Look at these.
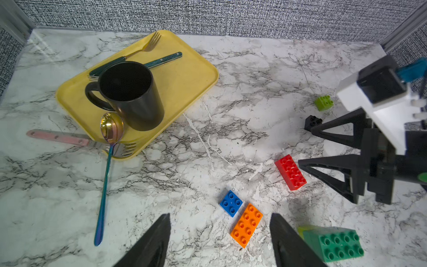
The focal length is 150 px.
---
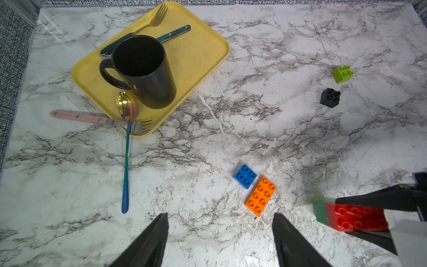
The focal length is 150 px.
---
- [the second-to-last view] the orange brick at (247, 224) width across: 0.033 m
